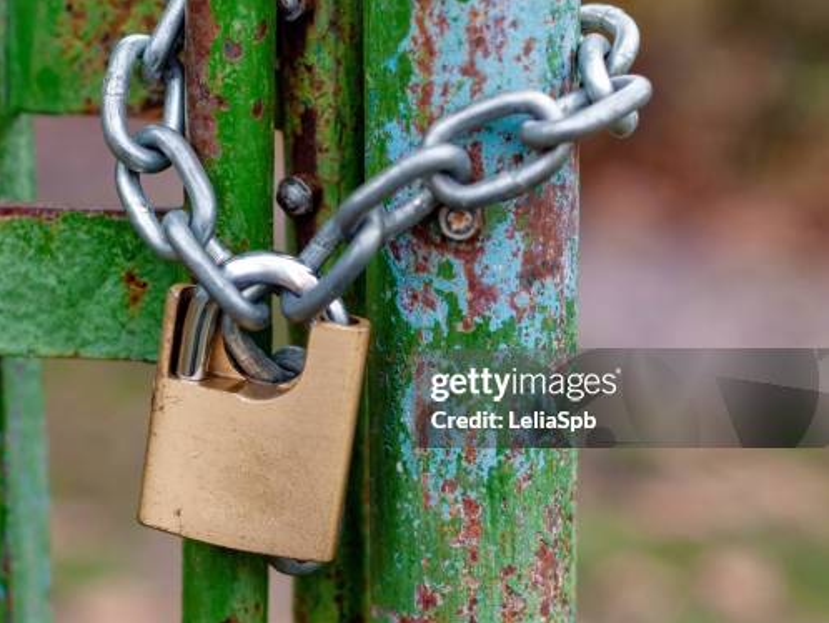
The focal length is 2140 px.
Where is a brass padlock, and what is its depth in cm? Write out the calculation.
Pixel: (255, 445)
Edge pixels: (182, 535), (355, 318)
Apparent size = √((355 − 182)² + (535 − 318)²) = 278 px
Physical size ≈ 7.6 cm
Distance from the camera = focal length × physical size / apparent size = 2140 × 7.6 / 278 = 58.5 cm
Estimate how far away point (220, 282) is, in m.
0.569
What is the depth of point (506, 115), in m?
0.563
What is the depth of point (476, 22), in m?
0.573
